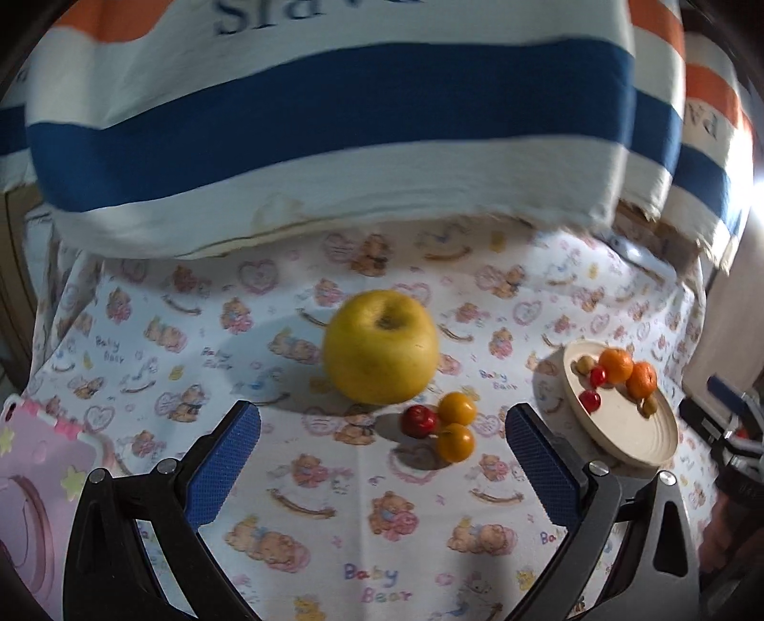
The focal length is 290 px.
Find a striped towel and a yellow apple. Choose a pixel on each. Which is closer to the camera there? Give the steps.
Striped towel: pixel (186, 128), depth ≈ 11.4 cm
Yellow apple: pixel (380, 341), depth ≈ 18.2 cm
Comparison: 11.4 < 18.2
Closer to the camera: striped towel
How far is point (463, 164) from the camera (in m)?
0.14
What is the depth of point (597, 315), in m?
0.29
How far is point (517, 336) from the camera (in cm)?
29.5
